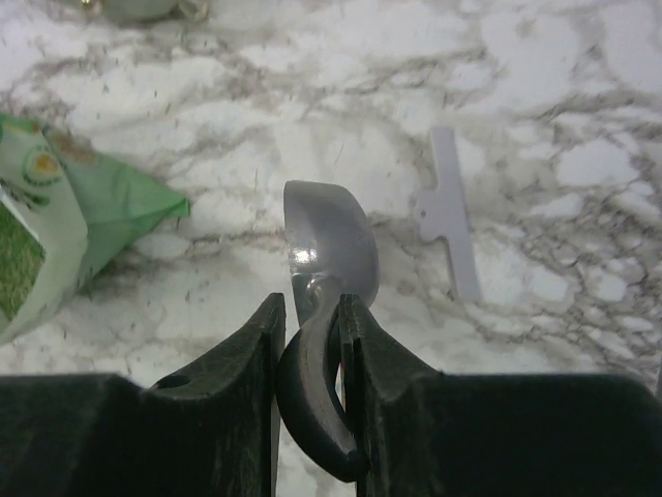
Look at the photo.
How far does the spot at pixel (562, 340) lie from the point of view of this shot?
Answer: About 12.5 inches
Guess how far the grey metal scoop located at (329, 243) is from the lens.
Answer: About 7.0 inches
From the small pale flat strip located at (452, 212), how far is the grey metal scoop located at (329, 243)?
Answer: About 7.4 inches
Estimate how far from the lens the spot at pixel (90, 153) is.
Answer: About 14.7 inches
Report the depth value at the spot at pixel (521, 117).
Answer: About 13.4 inches
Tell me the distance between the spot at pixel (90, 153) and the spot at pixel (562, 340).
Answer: About 17.3 inches
